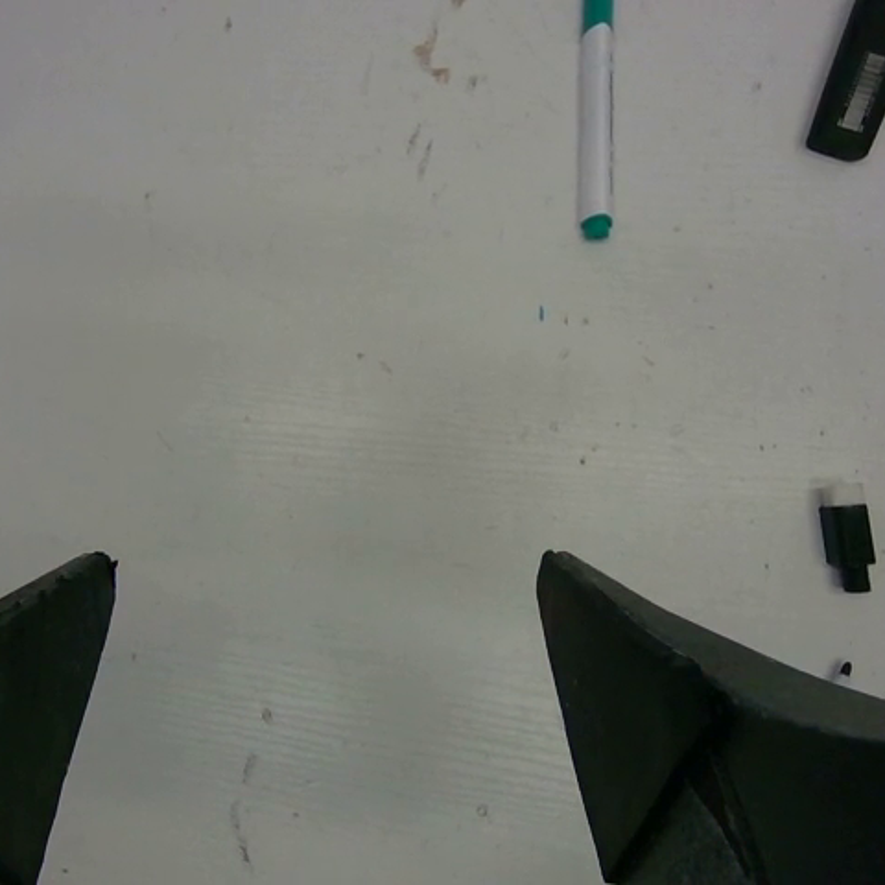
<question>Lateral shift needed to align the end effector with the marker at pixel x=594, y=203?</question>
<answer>Right 10.1 centimeters</answer>
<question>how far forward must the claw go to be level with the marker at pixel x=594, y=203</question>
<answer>19.3 centimeters</answer>
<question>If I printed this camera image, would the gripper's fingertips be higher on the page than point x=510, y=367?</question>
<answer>No</answer>
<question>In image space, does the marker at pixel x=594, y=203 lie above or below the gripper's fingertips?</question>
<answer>Above</answer>
